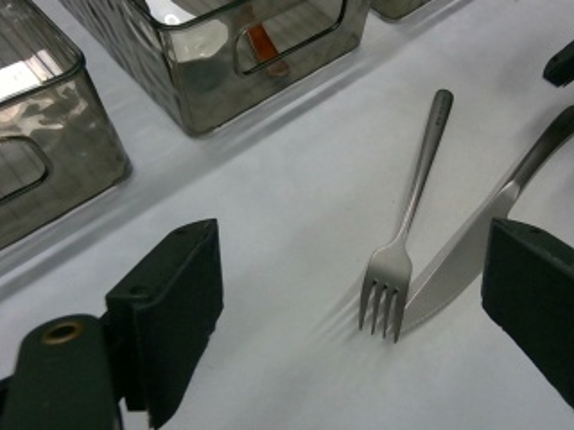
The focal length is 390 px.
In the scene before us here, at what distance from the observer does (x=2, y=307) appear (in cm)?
19.0

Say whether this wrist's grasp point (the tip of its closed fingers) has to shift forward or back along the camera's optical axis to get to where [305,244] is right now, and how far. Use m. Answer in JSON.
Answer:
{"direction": "forward", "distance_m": 0.099}

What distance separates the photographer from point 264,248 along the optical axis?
21.0 centimetres

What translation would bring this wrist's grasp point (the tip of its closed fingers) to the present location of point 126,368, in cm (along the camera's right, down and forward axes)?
(-4.8, 1.9, -4.2)

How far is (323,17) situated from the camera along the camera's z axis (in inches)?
11.69

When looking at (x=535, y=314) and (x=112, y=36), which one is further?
(x=112, y=36)

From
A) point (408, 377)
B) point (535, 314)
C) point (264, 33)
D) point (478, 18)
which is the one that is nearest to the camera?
point (535, 314)

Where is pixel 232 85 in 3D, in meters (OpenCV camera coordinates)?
(-0.030, -0.073, 0.223)

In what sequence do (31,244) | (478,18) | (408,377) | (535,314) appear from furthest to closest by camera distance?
(478,18) → (31,244) → (408,377) → (535,314)

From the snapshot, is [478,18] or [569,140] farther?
[478,18]

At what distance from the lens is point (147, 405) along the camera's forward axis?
72 millimetres

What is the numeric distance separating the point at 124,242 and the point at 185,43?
103 millimetres

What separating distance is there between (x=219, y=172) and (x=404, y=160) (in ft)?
0.37

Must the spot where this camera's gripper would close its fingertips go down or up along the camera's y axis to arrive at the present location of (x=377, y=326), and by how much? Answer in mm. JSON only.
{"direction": "down", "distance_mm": 49}

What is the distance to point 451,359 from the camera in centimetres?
18.5

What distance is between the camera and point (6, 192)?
0.21 metres

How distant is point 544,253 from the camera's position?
0.07 meters

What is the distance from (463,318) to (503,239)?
12.6 cm

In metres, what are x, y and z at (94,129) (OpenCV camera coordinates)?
(-0.087, -0.039, 0.185)

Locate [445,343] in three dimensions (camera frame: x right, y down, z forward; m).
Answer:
(0.080, 0.065, 0.189)

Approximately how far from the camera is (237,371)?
18.0 centimetres

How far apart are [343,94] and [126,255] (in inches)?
6.67

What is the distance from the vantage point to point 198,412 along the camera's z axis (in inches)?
6.77

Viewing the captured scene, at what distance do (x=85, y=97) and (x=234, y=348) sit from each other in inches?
5.02

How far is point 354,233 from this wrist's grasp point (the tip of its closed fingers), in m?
0.10

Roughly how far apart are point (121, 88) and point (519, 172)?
262 mm

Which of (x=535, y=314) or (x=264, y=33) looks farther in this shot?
(x=264, y=33)
